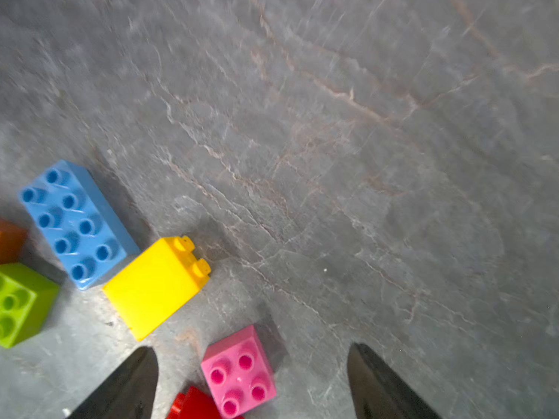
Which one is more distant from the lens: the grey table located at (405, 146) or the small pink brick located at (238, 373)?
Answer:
The grey table
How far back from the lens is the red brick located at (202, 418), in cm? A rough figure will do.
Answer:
~13 centimeters
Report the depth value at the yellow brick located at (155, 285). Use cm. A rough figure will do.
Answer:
~12 centimeters
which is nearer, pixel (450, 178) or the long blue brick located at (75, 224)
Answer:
The long blue brick located at (75, 224)
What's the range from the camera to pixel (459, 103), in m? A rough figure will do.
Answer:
~0.18 meters
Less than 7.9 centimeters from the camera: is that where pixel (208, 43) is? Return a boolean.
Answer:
False
